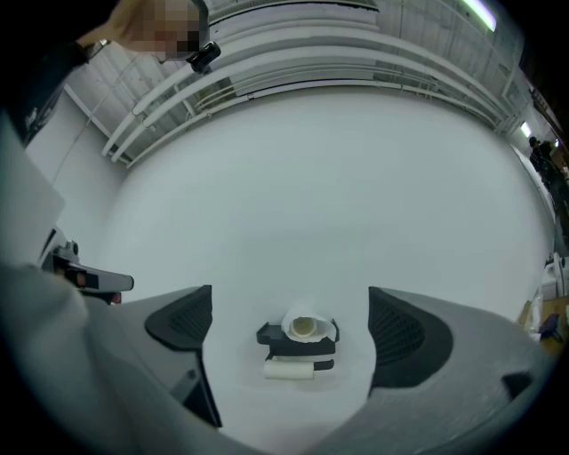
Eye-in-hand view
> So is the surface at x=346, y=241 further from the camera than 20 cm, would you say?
Yes
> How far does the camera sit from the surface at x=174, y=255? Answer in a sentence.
From the lens, the surface at x=174, y=255 is about 49.0 cm away.
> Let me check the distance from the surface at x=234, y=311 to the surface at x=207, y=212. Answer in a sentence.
The distance of the surface at x=234, y=311 from the surface at x=207, y=212 is about 40.8 cm.
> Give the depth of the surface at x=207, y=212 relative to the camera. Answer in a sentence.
The z-distance from the camera to the surface at x=207, y=212 is 53.6 cm.
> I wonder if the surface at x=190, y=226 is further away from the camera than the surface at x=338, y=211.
Yes
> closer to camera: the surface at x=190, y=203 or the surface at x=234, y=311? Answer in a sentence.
Comparing the surface at x=190, y=203 and the surface at x=234, y=311, the smaller distance from the camera belongs to the surface at x=234, y=311.
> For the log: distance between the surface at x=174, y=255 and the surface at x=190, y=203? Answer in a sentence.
A straight line from the surface at x=174, y=255 to the surface at x=190, y=203 would be 26.5 cm long.
